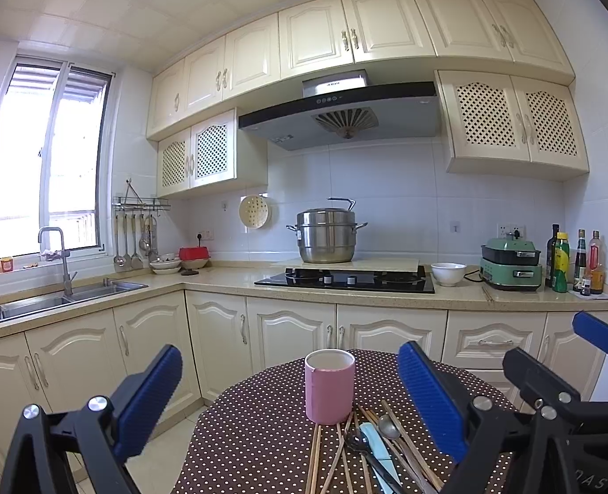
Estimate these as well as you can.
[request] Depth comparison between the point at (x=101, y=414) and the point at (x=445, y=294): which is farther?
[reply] the point at (x=445, y=294)
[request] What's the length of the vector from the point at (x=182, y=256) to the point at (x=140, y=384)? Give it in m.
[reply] 1.90 m
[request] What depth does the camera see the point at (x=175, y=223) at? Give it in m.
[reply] 1.92 m
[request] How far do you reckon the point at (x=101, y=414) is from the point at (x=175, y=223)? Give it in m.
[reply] 2.09 m
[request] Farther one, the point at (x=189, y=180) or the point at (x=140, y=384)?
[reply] the point at (x=189, y=180)
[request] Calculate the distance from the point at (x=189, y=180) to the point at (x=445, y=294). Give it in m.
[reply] 1.57 m
